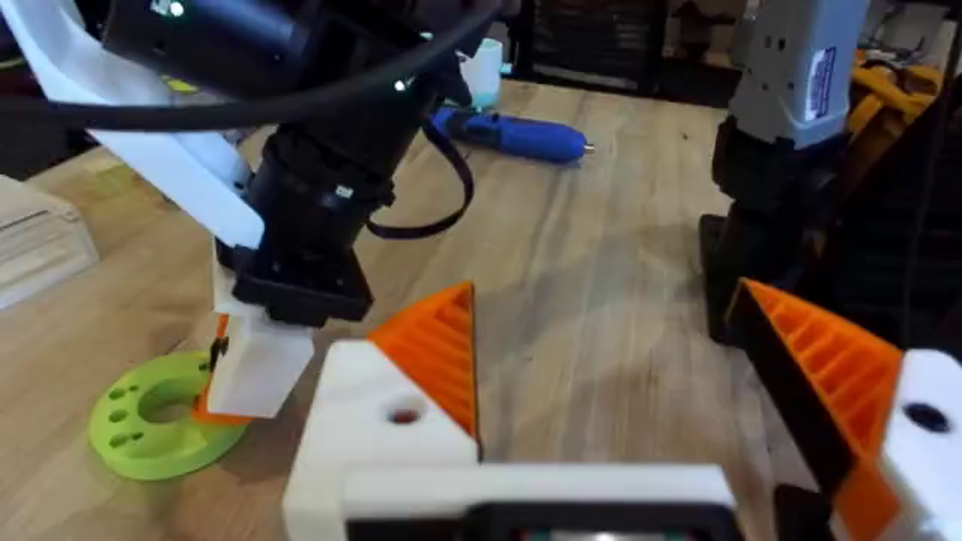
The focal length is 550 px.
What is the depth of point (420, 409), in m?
0.126
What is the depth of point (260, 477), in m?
0.314
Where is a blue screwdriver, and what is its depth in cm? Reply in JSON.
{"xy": [535, 140], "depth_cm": 66.4}
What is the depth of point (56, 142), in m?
2.641
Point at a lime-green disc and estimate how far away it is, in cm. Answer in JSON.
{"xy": [152, 444], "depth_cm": 30.7}
